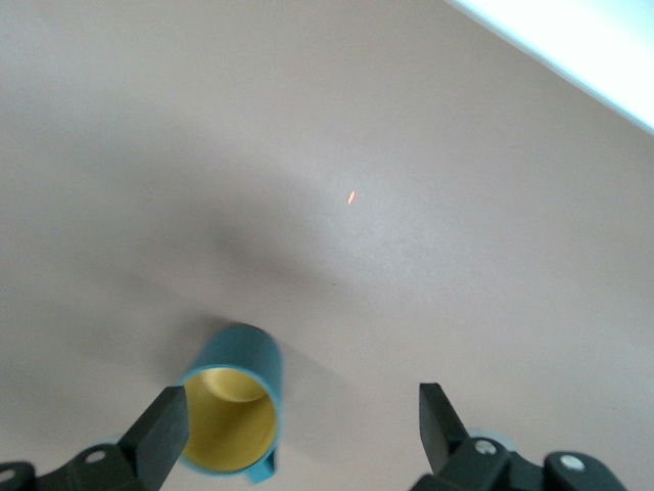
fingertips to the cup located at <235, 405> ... 0.219 m
